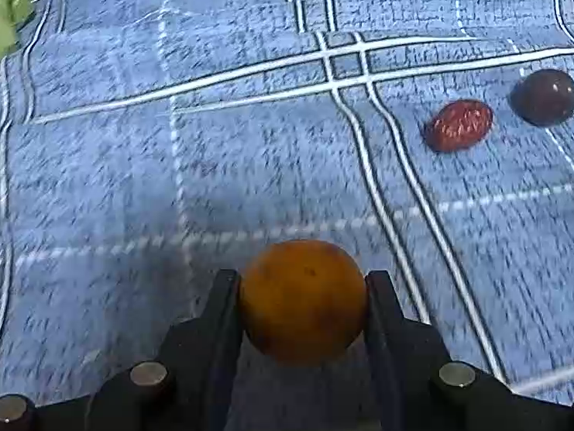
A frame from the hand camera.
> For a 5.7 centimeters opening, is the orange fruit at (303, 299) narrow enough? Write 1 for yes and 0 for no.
1
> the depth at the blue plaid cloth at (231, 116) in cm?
Approximately 18.8 centimeters
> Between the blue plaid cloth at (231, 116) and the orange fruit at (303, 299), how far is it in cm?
Approximately 10.2 centimeters
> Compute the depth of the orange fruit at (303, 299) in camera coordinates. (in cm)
Approximately 10.4 centimeters
